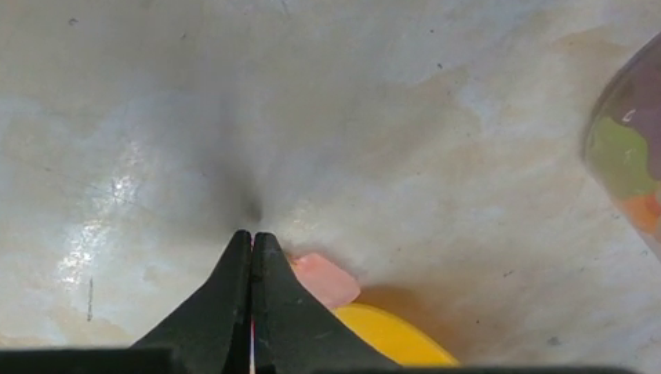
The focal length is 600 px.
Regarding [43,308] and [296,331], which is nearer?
[296,331]

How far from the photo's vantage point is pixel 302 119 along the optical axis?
12.8 cm

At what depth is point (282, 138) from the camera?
5.15 inches

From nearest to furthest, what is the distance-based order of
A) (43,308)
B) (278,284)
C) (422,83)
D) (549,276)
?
(278,284) < (422,83) < (43,308) < (549,276)

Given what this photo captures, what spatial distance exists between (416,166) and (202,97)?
0.194ft

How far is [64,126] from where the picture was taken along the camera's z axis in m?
0.111

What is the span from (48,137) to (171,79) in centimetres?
2.8

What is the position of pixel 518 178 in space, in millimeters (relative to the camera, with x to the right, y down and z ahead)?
(49, -2, 167)

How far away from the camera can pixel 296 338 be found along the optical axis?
83 mm

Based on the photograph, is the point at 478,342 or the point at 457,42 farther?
the point at 478,342

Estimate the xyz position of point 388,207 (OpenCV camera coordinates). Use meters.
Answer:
(0.015, 0.005, 0.160)

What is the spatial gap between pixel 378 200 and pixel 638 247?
0.110m

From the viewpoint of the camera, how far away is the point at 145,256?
147 mm

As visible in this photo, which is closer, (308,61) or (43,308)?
(308,61)

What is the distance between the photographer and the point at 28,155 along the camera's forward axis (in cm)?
11.4

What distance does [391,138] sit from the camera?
0.141 meters

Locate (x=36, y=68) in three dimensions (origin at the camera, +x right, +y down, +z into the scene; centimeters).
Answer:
(-5.3, -2.1, 10.0)

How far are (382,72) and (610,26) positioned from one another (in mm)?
51

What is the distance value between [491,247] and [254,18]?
0.378ft

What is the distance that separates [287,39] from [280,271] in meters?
0.044

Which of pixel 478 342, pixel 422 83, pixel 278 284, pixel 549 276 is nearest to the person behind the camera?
pixel 278 284

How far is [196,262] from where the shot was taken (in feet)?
0.509

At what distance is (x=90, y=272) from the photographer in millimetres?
146
